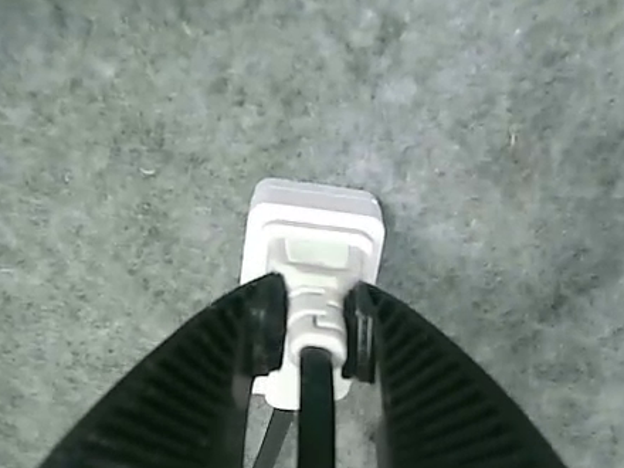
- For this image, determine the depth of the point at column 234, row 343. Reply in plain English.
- 11.2 cm from the camera.
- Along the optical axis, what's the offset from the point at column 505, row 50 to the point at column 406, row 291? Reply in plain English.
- 3.1 cm, approximately.
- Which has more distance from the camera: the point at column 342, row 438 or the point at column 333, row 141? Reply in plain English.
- The point at column 342, row 438 is the farther one.
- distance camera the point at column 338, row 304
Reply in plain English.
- Maybe 12.9 cm.
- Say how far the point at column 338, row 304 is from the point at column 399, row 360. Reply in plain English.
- My estimate is 2.3 cm.
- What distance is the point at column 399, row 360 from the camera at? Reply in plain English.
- Somewhere near 11.0 cm.
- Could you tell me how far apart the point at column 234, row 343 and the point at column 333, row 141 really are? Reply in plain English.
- That's roughly 4.5 cm.
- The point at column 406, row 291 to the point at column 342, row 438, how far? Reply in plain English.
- Roughly 5.0 cm in a straight line.
